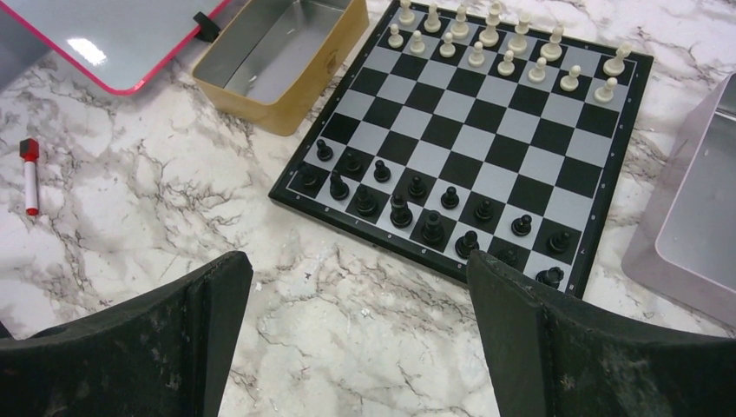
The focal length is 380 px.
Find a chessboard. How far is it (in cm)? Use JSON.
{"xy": [458, 158], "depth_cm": 34.7}
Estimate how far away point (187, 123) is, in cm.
43.4
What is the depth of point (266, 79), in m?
0.442
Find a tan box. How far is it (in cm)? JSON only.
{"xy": [266, 67], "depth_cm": 44.9}
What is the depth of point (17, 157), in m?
0.450
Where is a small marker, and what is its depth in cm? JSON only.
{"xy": [29, 145], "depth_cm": 43.8}
